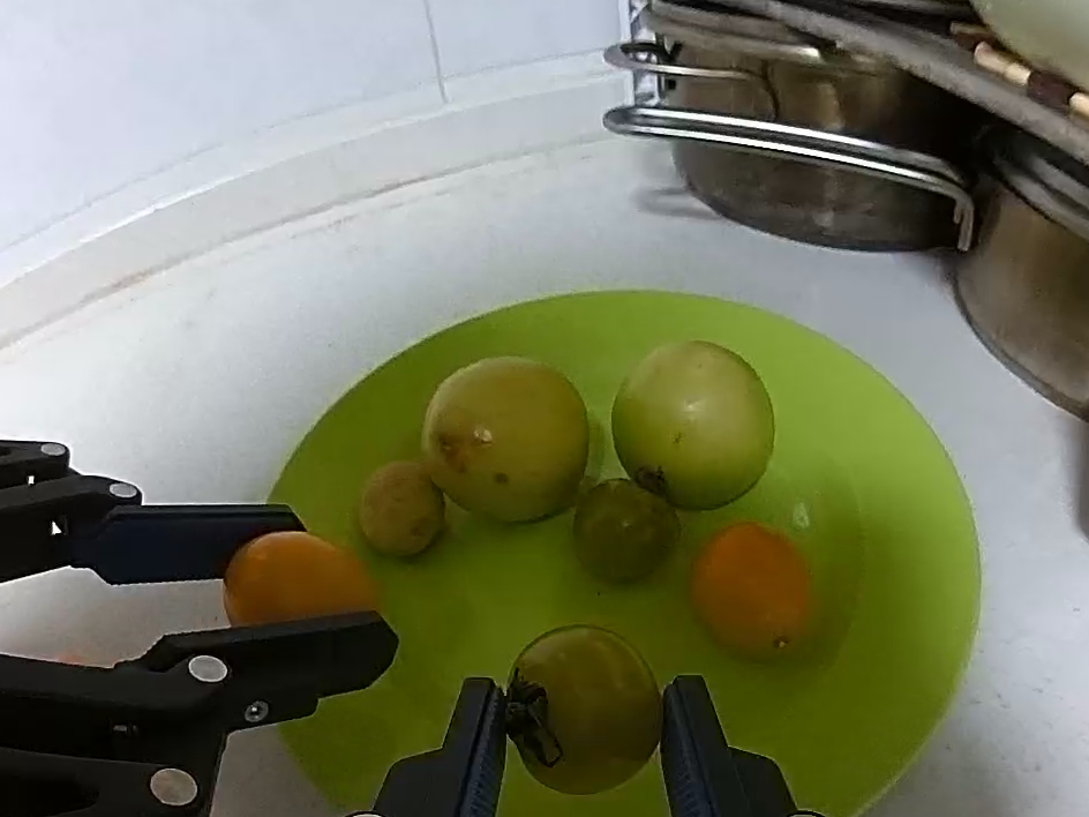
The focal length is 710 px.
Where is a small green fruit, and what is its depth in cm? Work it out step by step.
Pixel: (587, 725)
Edge pixels: (543, 635), (622, 783)
Size in the image = sqrt((622 - 543)**2 + (783 - 635)**2) = 168 px
Physical size ~ 2.8 cm
Depth = focal length * physical size / size in the image = 710 * 2.8 / 168 = 11.8 cm
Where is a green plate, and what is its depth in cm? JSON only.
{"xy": [918, 519], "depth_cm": 19.6}
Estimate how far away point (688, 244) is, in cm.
34.1
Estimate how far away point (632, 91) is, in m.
0.407
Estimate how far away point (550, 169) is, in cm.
41.9
